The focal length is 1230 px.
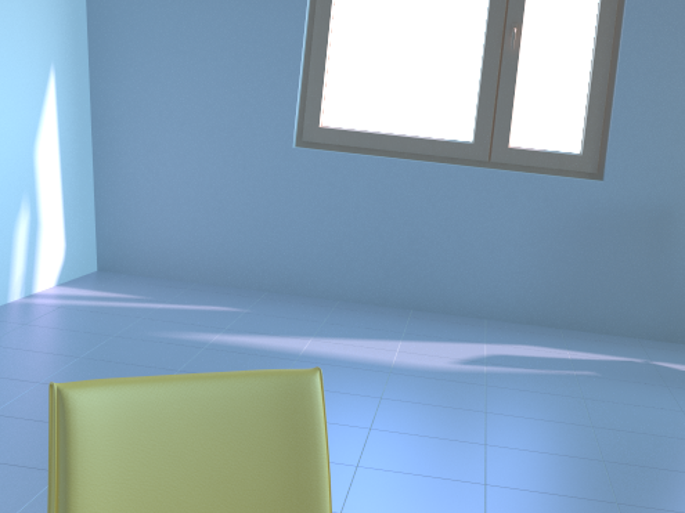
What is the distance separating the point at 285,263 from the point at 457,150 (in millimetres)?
991

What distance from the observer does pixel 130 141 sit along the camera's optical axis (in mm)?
5963

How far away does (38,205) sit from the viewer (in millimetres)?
5268

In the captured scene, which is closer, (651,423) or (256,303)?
(651,423)

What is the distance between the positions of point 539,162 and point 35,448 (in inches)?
126

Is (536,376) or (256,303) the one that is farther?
(256,303)

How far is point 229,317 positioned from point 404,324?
81 cm

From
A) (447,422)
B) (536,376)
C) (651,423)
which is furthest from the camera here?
(536,376)

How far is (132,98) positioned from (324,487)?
4697mm

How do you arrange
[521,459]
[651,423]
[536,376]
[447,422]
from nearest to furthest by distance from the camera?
[521,459] → [447,422] → [651,423] → [536,376]

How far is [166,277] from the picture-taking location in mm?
6028

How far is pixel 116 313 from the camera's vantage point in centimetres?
511

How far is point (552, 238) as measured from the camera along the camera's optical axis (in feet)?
19.0

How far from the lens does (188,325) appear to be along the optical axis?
502 centimetres

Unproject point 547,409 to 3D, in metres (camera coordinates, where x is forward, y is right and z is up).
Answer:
(4.28, 0.70, -0.53)

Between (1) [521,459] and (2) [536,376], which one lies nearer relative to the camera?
(1) [521,459]

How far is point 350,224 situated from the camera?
5.89 meters

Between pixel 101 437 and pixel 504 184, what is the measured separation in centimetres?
461

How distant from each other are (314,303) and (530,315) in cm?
102

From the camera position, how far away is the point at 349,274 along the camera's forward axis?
592 cm

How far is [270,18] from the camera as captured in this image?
5.81m

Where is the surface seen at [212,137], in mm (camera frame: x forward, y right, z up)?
(5912, -630, 577)

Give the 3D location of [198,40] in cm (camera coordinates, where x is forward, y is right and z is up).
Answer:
(586, -69, 104)
